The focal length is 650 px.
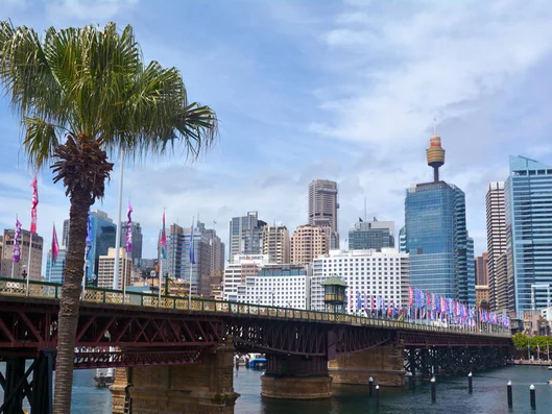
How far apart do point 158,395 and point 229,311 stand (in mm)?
11106

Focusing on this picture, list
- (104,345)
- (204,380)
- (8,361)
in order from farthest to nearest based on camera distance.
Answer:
(204,380)
(104,345)
(8,361)

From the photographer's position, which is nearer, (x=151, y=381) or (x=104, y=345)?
(x=104, y=345)

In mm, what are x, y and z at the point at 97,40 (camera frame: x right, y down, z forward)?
(-6518, -6095, 23598)

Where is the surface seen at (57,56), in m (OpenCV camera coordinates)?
(-8.11, -5.59, 24.03)

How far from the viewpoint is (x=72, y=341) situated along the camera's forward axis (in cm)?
2289

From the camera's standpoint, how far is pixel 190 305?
6084 centimetres

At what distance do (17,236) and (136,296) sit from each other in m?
10.8

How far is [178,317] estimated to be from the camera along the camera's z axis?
58651 mm

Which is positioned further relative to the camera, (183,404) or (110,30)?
(183,404)

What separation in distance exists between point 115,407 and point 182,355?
46.5 feet

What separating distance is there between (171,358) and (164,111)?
130 feet

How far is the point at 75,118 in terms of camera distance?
2419 centimetres

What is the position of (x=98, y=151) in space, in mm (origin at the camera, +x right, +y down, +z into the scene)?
(-6686, -2083, 24347)

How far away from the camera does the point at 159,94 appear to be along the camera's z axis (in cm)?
2489

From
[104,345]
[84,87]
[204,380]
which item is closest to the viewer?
[84,87]

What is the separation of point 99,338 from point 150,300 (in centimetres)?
774

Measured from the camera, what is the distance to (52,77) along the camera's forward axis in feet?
79.3

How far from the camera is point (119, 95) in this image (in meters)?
23.6

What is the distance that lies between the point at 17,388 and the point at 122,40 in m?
24.0

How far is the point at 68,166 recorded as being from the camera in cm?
2414

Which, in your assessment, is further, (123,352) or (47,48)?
(123,352)

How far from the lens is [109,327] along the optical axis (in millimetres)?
51163
